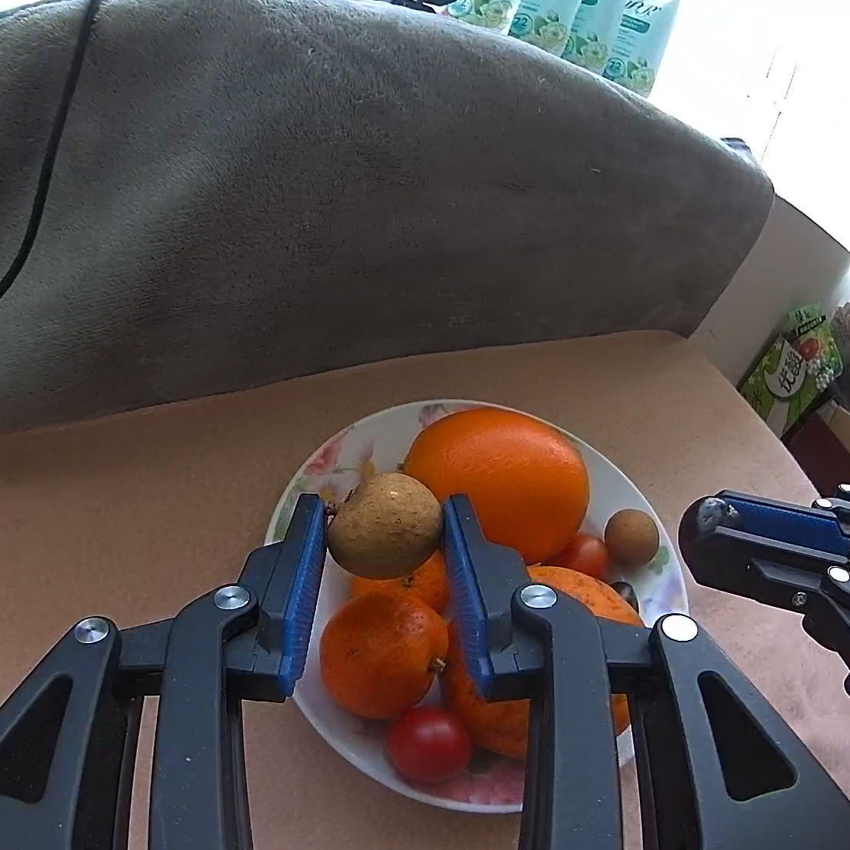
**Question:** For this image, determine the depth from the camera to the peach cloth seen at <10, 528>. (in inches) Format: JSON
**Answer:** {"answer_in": 5.9}

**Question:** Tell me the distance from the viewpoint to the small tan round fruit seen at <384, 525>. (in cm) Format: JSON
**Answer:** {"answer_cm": 10.8}

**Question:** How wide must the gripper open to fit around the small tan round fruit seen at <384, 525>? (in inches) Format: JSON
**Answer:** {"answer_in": 1.1}

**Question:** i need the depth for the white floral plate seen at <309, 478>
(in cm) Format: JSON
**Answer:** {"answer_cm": 18.0}

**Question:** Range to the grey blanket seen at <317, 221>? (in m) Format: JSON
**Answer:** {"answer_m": 0.166}

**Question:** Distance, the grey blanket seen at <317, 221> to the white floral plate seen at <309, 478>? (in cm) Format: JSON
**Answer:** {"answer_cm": 9.8}

